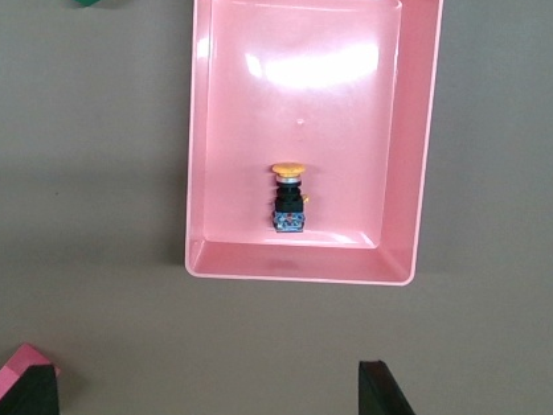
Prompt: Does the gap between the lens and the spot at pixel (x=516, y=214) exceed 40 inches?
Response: no

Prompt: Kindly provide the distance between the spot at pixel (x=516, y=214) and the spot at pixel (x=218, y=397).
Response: 440 millimetres

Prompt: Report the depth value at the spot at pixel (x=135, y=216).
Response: 616 millimetres

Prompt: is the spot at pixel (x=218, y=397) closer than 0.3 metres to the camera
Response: no

